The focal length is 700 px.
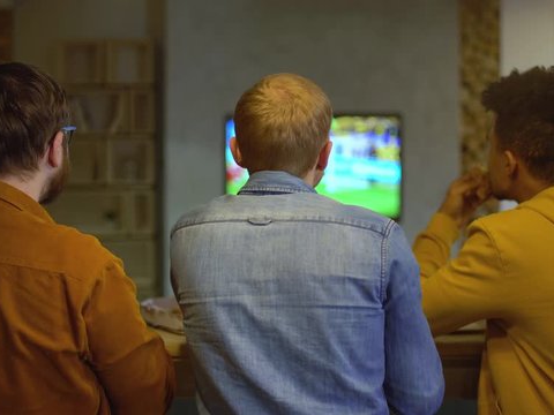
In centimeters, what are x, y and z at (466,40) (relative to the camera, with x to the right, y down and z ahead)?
(128, -112, 467)

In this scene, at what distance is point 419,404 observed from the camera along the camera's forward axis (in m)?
1.04

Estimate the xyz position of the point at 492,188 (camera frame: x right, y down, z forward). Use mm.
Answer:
(457, -40, 1468)

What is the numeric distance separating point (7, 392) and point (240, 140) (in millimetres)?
481

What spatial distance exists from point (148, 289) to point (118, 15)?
1.94 meters

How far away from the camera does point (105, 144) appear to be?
15.8 ft

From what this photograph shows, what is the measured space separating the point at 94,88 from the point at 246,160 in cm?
403

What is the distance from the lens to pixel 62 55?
15.8 feet

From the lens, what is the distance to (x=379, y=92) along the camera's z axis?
460cm

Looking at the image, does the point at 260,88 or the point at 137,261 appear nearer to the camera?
the point at 260,88

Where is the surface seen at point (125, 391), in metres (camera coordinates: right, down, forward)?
(-0.23, 0.27, 1.05)

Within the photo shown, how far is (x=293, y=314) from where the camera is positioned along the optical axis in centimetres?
95

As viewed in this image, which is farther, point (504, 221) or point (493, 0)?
point (493, 0)

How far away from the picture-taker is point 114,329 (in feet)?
3.29

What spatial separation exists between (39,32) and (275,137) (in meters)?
4.42

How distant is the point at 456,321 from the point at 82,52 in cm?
425

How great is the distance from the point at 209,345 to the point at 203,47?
3801 mm

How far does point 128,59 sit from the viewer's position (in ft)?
16.0

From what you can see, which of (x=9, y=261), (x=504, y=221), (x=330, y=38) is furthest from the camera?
(x=330, y=38)

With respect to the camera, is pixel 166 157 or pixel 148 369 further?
pixel 166 157

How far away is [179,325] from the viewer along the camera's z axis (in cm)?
152

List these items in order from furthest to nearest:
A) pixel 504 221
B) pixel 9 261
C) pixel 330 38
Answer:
pixel 330 38 > pixel 504 221 > pixel 9 261

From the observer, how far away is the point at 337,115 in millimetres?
4576
